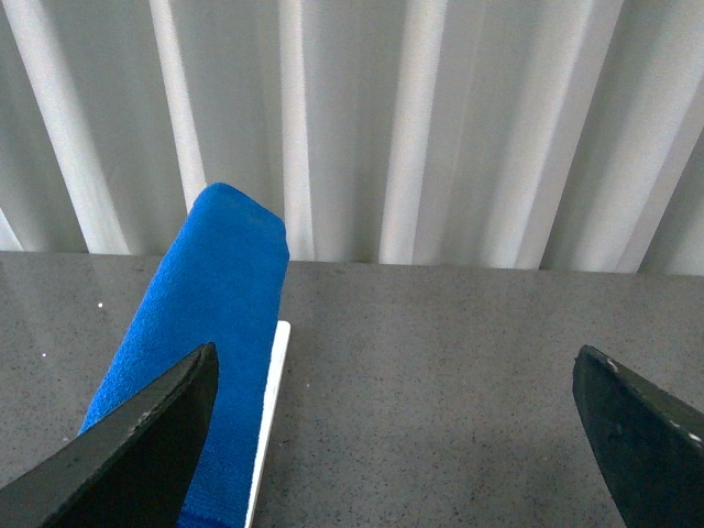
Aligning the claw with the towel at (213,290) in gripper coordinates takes 0.113 metres left and 0.109 metres down.
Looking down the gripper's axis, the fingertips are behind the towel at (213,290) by 0.203 metres.
